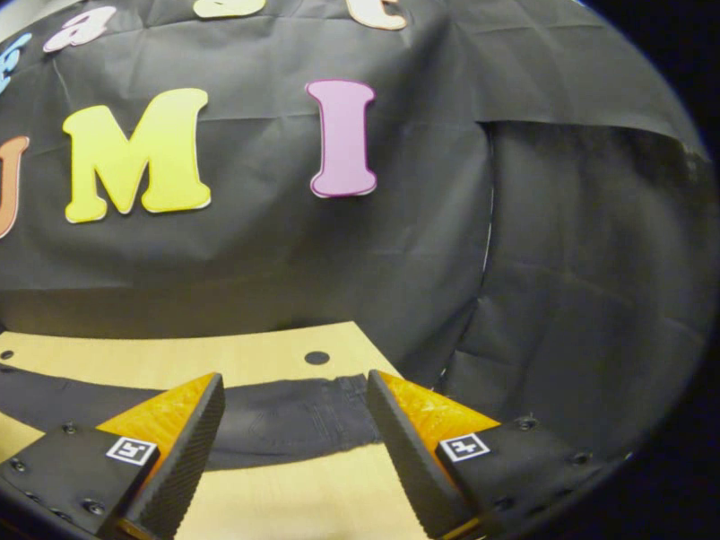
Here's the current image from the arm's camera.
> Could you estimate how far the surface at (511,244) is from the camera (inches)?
30.7 in
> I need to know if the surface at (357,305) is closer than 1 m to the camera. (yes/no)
yes
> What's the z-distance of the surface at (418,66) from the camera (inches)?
25.1 in
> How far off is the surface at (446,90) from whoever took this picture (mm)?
694 mm
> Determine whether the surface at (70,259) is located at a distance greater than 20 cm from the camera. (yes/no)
yes
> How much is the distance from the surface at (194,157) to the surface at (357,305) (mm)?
557 mm
